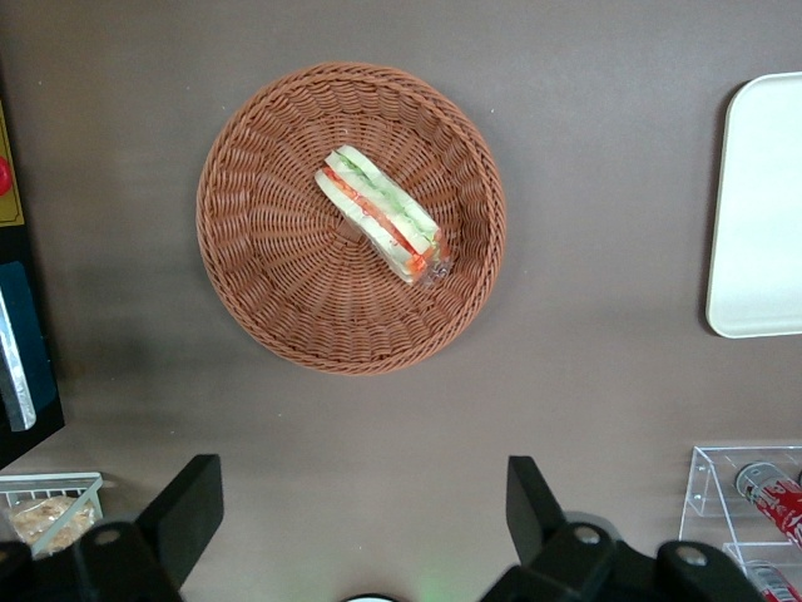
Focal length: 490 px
Align with the basket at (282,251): left or right?

left

Is the basket beyond where the jaws end up after a 8 inches advance along their pointing direction? Answer yes or no.

Yes

For the gripper to line up with the basket, what vertical move in the tool frame is needed (inches)? No need to be exact.

2 up

